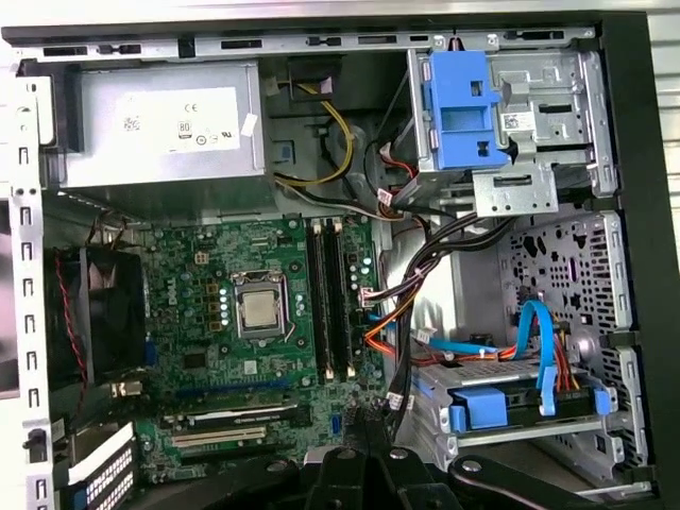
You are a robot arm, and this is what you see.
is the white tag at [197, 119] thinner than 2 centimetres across No.
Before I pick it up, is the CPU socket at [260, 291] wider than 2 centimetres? Yes.
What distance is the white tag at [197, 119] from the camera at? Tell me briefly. The distance between the lens and the white tag at [197, 119] is 28.2 centimetres.
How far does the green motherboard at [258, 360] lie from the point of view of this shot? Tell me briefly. The z-distance from the camera to the green motherboard at [258, 360] is 41.4 centimetres.
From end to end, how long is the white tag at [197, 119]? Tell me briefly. The span of the white tag at [197, 119] along its longest direction is 8.0 centimetres.
